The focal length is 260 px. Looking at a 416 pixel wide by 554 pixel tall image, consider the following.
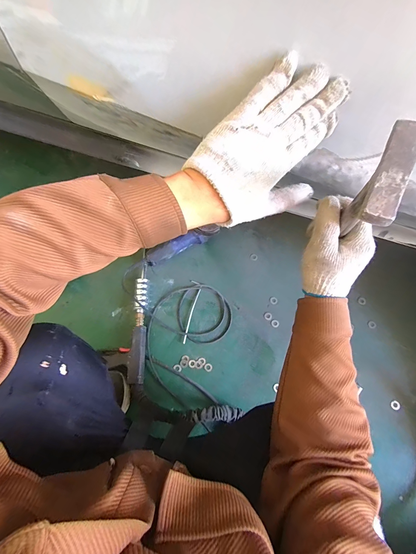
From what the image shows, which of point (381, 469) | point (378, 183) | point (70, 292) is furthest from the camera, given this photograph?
point (70, 292)

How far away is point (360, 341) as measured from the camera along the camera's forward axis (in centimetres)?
80.2

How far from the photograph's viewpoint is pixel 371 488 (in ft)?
0.973

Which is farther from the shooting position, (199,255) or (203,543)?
(199,255)

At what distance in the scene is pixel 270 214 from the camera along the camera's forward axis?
32.7 cm

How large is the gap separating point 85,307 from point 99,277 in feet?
0.360

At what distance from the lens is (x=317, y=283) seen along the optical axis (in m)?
0.345

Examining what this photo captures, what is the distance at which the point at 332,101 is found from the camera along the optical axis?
0.264m

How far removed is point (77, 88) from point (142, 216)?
262 mm

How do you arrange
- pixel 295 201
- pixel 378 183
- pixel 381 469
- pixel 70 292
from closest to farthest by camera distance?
1. pixel 378 183
2. pixel 295 201
3. pixel 381 469
4. pixel 70 292

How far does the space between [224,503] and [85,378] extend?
0.272m

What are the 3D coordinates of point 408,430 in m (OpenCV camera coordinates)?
(0.560, 0.429, 0.728)

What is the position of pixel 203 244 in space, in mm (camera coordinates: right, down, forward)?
(-14, -110, 895)

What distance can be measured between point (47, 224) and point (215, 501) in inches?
12.11

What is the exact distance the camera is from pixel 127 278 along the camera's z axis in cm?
87.1

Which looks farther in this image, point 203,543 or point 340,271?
point 340,271

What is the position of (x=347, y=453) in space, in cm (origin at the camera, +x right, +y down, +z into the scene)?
(16.5, 20.9, 30.8)

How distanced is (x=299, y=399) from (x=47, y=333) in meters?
0.374

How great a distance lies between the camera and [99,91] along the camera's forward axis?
369mm

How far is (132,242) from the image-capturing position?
285 millimetres

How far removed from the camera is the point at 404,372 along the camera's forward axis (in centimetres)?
78.2

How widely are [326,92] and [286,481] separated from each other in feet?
1.427
